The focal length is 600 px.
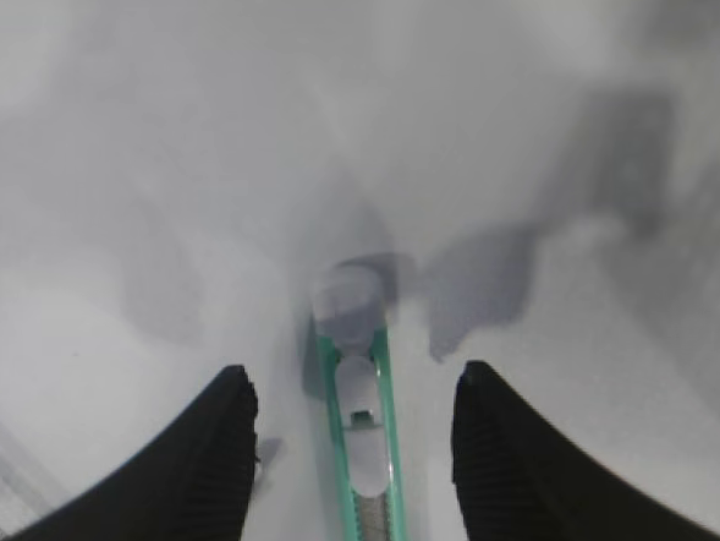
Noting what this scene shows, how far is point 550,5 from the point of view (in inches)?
4.89

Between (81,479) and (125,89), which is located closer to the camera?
(125,89)

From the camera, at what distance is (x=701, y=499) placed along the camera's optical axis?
0.155 meters

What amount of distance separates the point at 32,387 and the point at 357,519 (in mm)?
80

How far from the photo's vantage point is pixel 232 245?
13.2cm

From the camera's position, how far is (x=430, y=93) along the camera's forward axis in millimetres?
127

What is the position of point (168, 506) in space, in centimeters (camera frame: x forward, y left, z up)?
(7.2, 2.3, -2.8)

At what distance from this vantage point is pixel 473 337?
141mm

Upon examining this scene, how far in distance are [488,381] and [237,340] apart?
5.9 centimetres

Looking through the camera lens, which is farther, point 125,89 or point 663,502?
point 663,502

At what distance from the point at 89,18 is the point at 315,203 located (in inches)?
2.29

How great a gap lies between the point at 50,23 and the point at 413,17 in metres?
0.073

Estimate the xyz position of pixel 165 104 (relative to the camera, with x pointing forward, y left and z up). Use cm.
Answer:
(12.4, 4.0, 3.5)

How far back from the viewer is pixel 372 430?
0.132 meters

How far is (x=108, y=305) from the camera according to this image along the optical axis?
13.4 centimetres

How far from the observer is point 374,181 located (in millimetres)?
131

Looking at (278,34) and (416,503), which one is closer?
(278,34)

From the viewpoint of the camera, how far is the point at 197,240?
0.132 metres

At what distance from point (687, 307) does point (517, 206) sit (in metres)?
0.048

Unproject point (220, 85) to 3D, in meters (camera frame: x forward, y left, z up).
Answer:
(0.124, 0.029, 0.039)

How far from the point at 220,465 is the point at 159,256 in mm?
57
